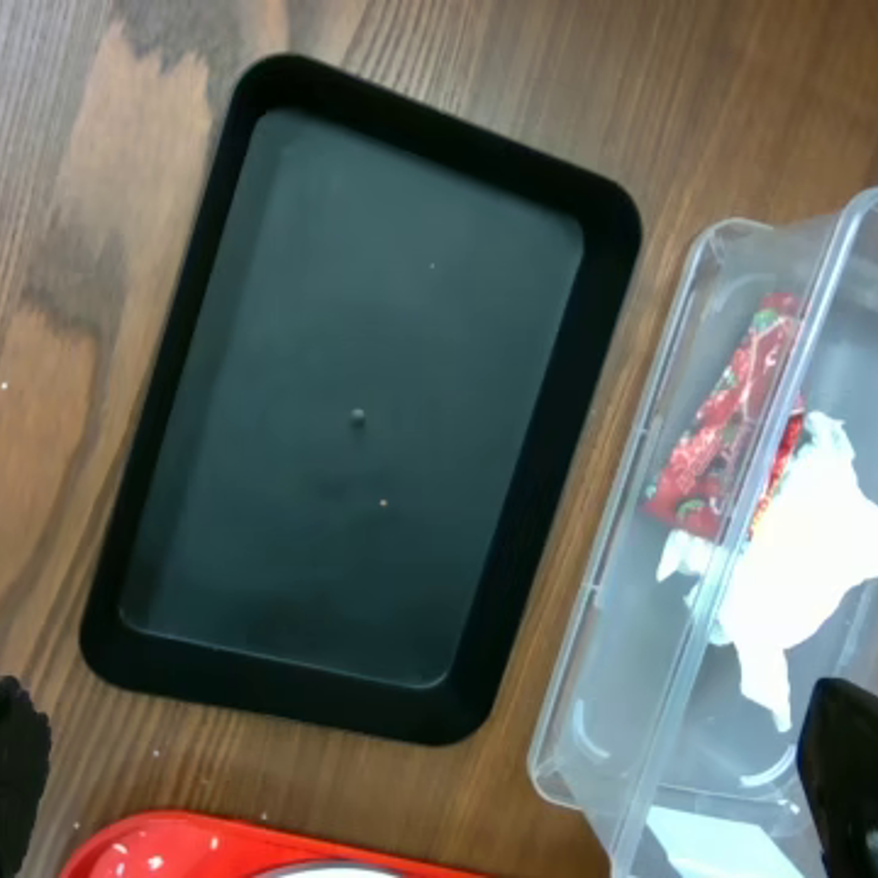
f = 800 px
How long is the black tray at (408, 264) in actual size, in cm?
29.3
Measure the width of the black tray at (408, 264) from the image. Use cm.
20.2
Camera-to-black tray at (408, 264) range, in cm?
37.4
